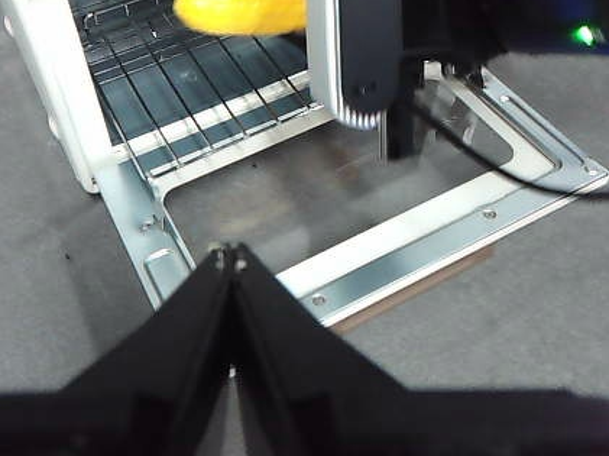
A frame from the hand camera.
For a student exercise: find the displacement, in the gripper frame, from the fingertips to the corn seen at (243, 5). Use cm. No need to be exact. 1 centimeter to the right, then 2 centimeters up, then 23 centimeters forward
